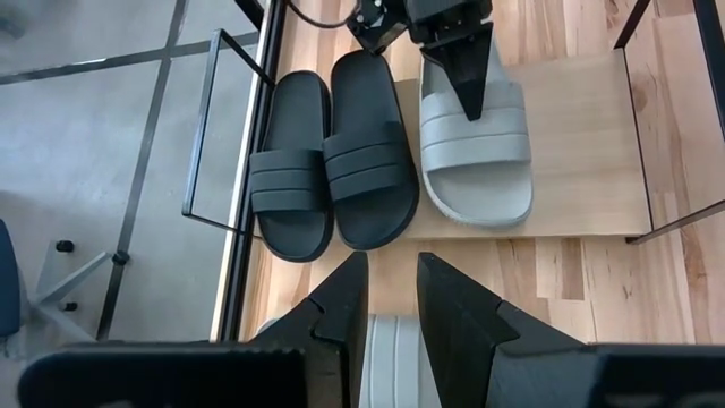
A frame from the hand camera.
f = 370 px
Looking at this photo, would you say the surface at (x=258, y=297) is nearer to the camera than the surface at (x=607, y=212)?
No.
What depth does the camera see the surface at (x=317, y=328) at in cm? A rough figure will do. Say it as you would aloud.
Six centimetres.
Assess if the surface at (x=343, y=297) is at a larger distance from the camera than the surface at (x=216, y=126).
No.
